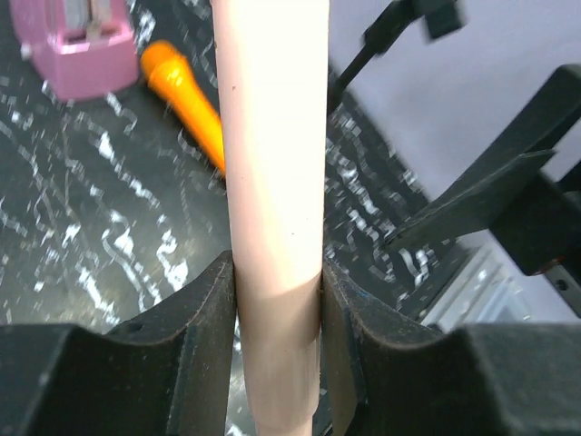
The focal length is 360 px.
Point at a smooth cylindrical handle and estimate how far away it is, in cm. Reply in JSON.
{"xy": [270, 41], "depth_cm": 9.2}
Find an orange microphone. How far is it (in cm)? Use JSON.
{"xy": [166, 68], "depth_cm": 39.2}
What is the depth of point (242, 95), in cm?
9.9
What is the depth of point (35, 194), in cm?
33.5
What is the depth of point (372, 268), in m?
0.477
